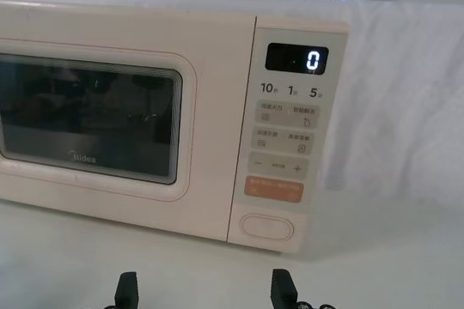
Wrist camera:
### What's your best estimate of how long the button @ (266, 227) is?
Around 58 mm.

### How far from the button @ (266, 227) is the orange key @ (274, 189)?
Around 47 mm.

